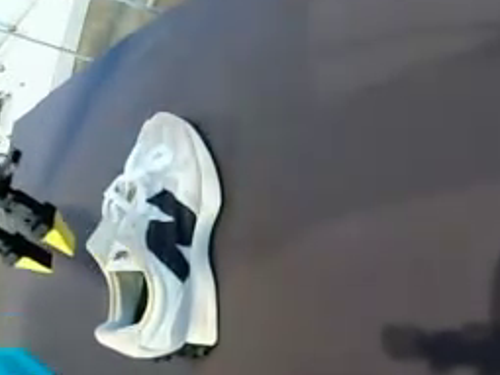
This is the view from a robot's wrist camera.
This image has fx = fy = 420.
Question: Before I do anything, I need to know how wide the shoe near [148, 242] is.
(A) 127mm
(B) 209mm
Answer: (A) 127mm

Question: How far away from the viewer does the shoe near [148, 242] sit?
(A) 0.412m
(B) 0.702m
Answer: (A) 0.412m

